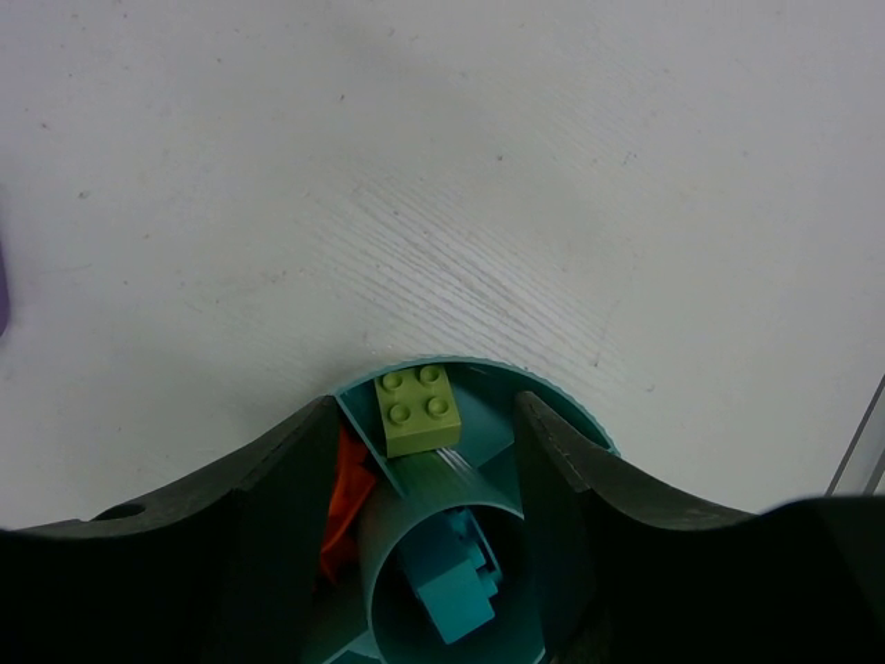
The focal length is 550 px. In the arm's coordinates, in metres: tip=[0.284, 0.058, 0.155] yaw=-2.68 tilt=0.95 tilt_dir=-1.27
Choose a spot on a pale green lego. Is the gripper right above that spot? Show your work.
Pale green lego: pixel (416, 400)
Spot straight below the gripper: (391, 393)
Error right in the image ≈ 0.011 m
Error up in the image ≈ -0.003 m
Image right, in the arm's axes = (cos(yaw), sin(yaw)) = (cos(-2.68), sin(-2.68)) = (-0.895, -0.445)
Image up, in the arm's axes = (-sin(yaw), cos(yaw)) = (0.445, -0.895)
Move = error right × image right + error up × image up = 0.011 × (-0.895, -0.445) + (-0.003) × (0.445, -0.895) = (-0.011, -0.002) m
Target = tip + move = (0.284, 0.058) + (-0.011, -0.002) = (0.273, 0.056) m
Distance to move = √((-0.011)² + (-0.002)²) = 0.011 m
Lined up (within 0.02 m)? 0.011 < 0.02, so yes
